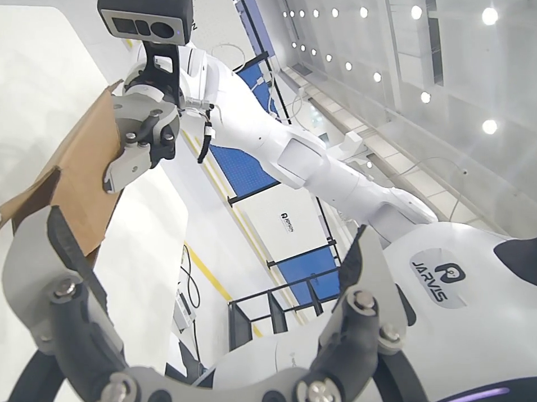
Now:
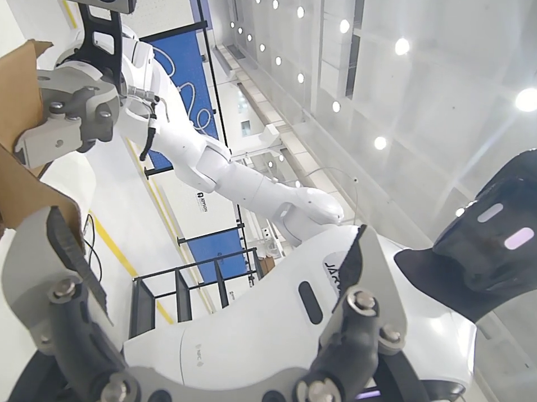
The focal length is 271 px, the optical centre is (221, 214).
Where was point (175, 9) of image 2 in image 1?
[236, 49]
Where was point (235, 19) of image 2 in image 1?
[296, 39]
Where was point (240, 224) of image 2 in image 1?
[331, 242]
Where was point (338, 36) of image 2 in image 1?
[412, 24]
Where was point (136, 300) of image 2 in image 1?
[233, 324]
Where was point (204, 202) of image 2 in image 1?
[290, 222]
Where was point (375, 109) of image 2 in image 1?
[475, 90]
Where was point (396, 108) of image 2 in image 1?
[499, 83]
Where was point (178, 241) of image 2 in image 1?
[268, 264]
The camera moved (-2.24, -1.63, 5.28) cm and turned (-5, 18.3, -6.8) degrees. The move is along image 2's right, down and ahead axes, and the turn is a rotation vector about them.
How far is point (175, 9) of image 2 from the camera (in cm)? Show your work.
Same point in image 1: (236, 49)
Lens distortion: too large to triangulate
Estimated depth ≈ 245.7 cm
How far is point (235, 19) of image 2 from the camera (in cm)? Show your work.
Same point in image 1: (296, 39)
Lens distortion: too large to triangulate
Estimated depth ≈ 614.9 cm
